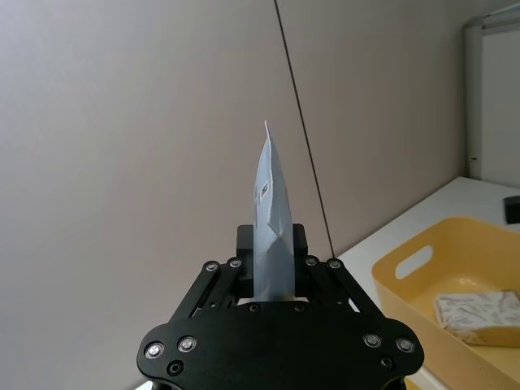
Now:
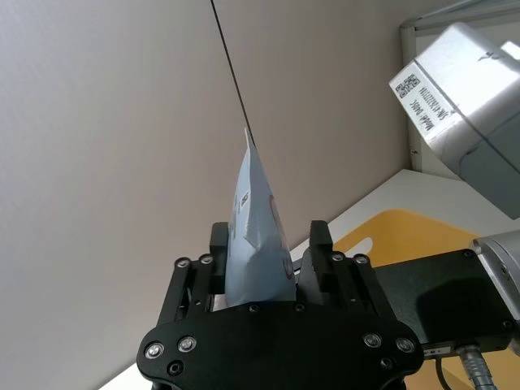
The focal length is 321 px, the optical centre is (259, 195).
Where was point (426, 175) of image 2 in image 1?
[485, 183]
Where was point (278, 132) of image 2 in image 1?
[333, 134]
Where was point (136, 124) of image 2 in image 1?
[199, 123]
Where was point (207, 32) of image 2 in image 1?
[270, 32]
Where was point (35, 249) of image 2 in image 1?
[101, 240]
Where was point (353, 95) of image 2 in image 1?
[411, 98]
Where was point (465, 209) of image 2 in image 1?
out of view
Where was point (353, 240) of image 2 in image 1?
[412, 249]
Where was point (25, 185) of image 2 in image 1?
[96, 179]
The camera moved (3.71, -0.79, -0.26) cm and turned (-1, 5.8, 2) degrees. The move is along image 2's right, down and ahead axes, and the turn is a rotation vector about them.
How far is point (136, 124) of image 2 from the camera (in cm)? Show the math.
Match in image 1: (199, 123)
Lens distortion: small
With the camera's turn undone = (199, 123) rotated by (1, -5.8, -2) degrees = (162, 118)
Shift in x = 162 - 136 = 26 px
Pixels from centre = 162 - 259 = -97 px
Depth = (focal length * move right - pixels from centre * move ahead) / shift = (321 * 3.71 - (-97) * (-0.26)) / 26 = (1190.91 - 25.22) / 26 = 1165.69 / 26 = 44.8 cm
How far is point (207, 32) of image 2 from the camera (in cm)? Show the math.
Match in image 1: (270, 32)
Lens distortion: small
With the camera's turn undone = (270, 32) rotated by (1, -5.8, -2) degrees = (232, 25)
Shift in x = 232 - 207 = 25 px
Pixels from centre = 232 - 259 = -27 px
Depth = (focal length * move right - pixels from centre * move ahead) / shift = (321 * 3.71 - (-27) * (-0.26)) / 25 = (1190.91 - 7.02) / 25 = 1183.89 / 25 = 47.4 cm
